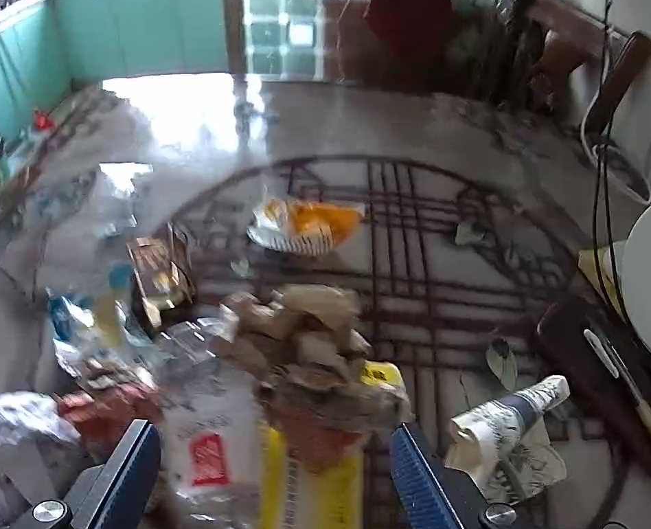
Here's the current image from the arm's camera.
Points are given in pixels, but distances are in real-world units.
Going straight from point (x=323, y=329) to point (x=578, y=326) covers 257 mm.
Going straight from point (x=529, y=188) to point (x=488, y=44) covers 727 mm.
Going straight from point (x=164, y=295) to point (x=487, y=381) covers 238 mm.
